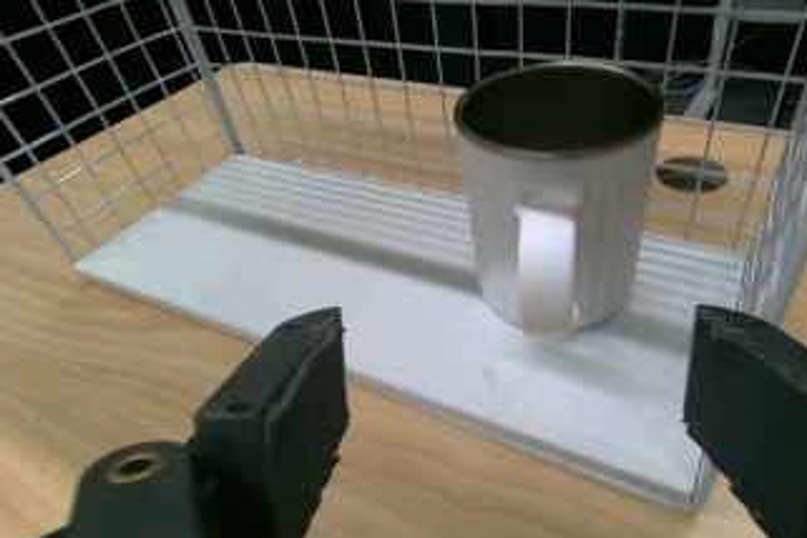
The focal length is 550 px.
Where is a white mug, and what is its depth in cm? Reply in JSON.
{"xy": [559, 119], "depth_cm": 26.7}
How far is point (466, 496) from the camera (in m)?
0.23
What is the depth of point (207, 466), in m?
0.07
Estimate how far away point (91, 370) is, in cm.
30.6
